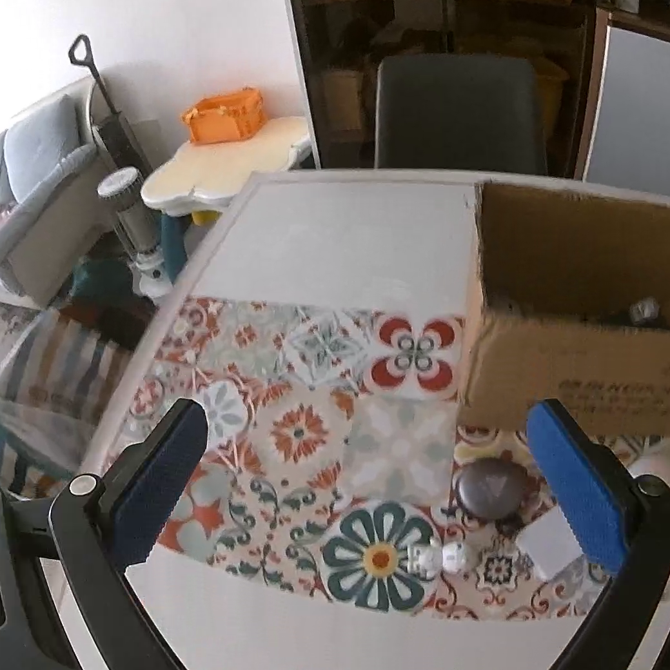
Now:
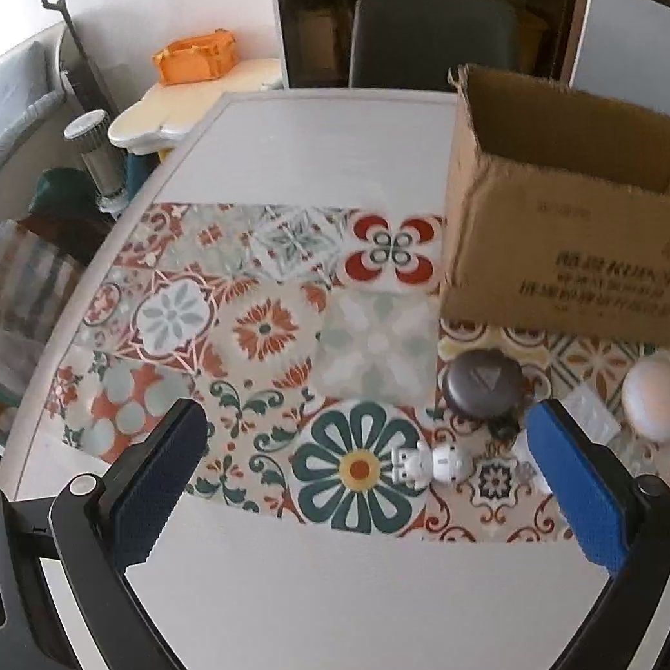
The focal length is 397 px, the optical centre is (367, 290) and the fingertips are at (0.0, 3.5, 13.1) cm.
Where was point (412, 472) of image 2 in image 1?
[424, 565]
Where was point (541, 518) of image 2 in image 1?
[538, 600]
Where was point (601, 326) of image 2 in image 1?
[606, 427]
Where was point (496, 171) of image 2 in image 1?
[500, 326]
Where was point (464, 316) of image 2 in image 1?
[479, 423]
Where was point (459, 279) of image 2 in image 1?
[471, 401]
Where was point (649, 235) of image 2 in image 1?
[646, 362]
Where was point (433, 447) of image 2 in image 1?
[444, 543]
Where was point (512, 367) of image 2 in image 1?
[519, 471]
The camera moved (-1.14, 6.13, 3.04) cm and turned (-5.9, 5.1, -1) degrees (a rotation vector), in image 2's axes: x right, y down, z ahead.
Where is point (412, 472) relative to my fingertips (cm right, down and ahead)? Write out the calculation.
Match in image 1: (424, 565)
Lens distortion: too large to triangulate
Depth by eye ≈ 22.7 cm
Right of the camera ≈ 2.8 cm
Down from the camera ≈ 11.3 cm
From the fingertips = (right, down, depth) − fingertips = (2.8, 11.3, 22.7) − (0.0, 3.5, 13.1) = (2.8, 7.8, 9.6) cm
Would closing now pinch that exact spot? no
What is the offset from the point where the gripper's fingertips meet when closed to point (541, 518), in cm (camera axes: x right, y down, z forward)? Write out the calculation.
Match in image 1: (538, 600)
Lens distortion: too large to triangulate
Depth by eye ≈ 21.6 cm
Right of the camera ≈ 11.8 cm
Down from the camera ≈ 15.3 cm
From the fingertips = (right, down, depth) − fingertips = (11.8, 15.3, 21.6) − (0.0, 3.5, 13.1) = (11.8, 11.8, 8.5) cm
Would closing now pinch that exact spot? no
